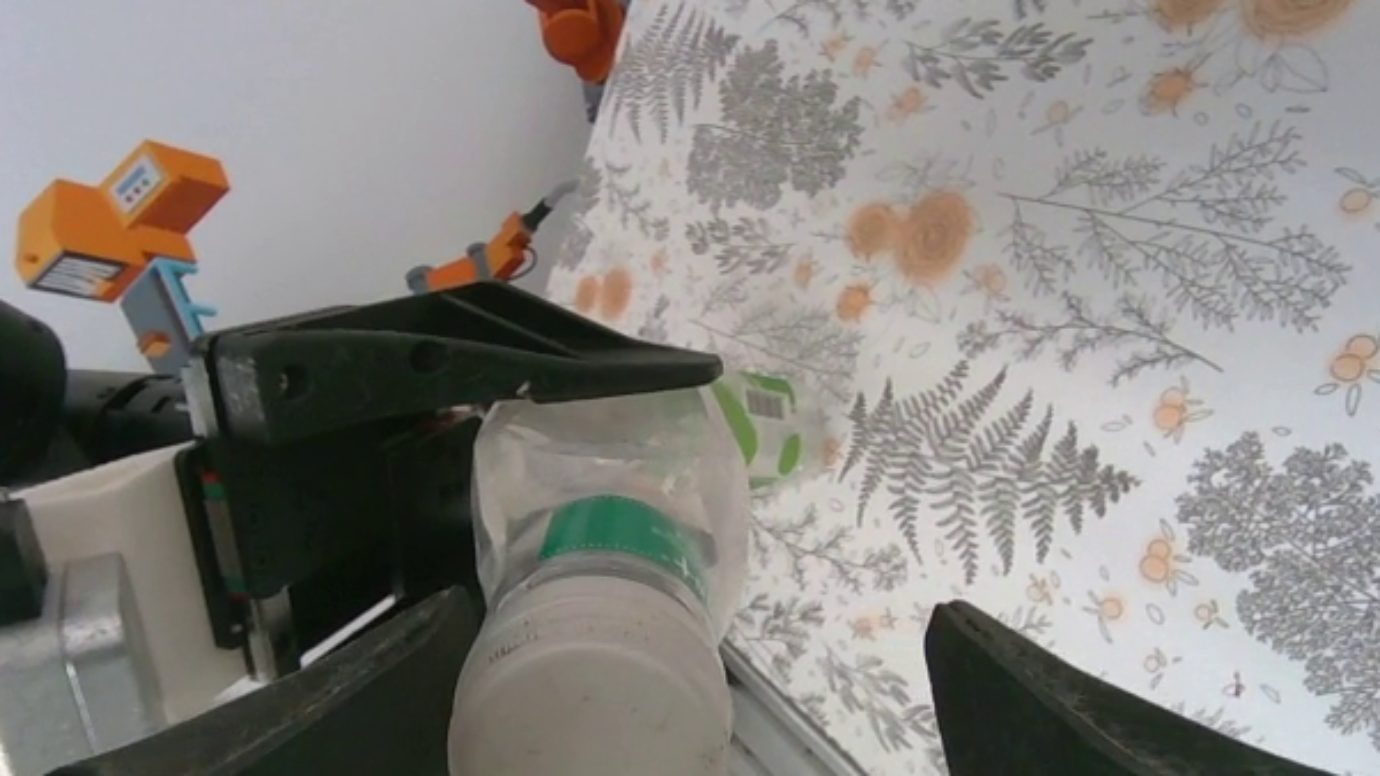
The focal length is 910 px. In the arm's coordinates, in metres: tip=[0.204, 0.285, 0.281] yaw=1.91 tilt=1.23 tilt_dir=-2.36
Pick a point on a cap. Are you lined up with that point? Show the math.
Cap: pixel (591, 731)
Spot straight below the gripper: (698, 613)
Offset right in the image ≈ 0.011 m (measured in the arm's xy plane; from this camera angle, the point appears left of the landing spot)
Offset up in the image ≈ -0.017 m
Image right, in the arm's axes = (cos(yaw), sin(yaw)) = (cos(1.91), sin(1.91)) = (-0.333, 0.943)
Image up, in the arm's axes = (-sin(yaw), cos(yaw)) = (-0.943, -0.333)
Move = offset right * image right + offset up * image up = 0.011 * (-0.333, 0.943) + (-0.017) * (-0.943, -0.333) = (0.012, 0.016) m
Target = tip + move = (0.204, 0.285) + (0.012, 0.016) = (0.216, 0.301) m
Length of the move = sqrt(0.012^2 + 0.016^2) = 0.02000 m
Lined up (within 0.02 m)? 0.02000 >= 0.02, so no
